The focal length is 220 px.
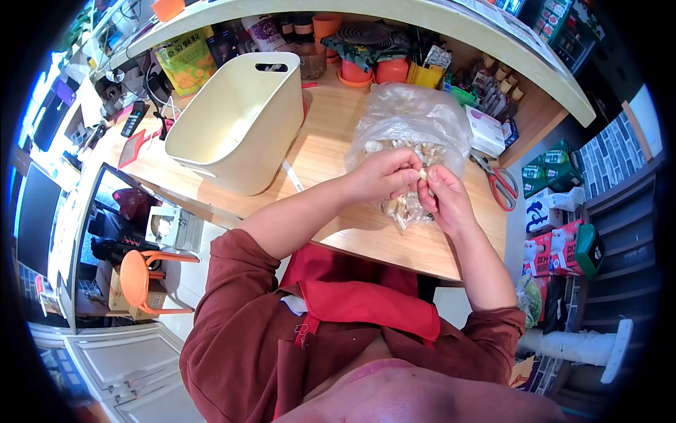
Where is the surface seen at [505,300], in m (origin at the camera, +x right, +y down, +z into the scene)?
(0.284, 0.146, 0.268)

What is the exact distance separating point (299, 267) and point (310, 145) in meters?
0.34

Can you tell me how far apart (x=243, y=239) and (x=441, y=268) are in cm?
33.2

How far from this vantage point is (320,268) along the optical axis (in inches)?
22.87

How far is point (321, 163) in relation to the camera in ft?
1.32

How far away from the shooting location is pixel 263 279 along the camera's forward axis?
0.28 metres

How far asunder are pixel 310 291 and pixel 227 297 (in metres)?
0.12

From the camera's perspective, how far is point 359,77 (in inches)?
17.17

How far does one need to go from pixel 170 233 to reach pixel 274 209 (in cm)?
104.5

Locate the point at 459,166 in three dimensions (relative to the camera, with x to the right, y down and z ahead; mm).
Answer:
(201, -83, 317)

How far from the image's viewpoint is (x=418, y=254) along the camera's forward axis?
357mm

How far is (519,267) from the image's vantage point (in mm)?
1099

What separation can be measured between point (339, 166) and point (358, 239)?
14.0 cm

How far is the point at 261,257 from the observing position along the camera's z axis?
299 millimetres

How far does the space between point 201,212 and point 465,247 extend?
3.959 feet

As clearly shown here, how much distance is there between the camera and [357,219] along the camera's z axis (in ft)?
1.22

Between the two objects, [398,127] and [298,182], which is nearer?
[398,127]

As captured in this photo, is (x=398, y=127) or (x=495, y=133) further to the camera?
(x=495, y=133)

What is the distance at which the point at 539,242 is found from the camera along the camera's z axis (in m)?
0.94

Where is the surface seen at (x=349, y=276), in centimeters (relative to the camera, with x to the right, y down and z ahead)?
(3.0, 19.7, 68.2)
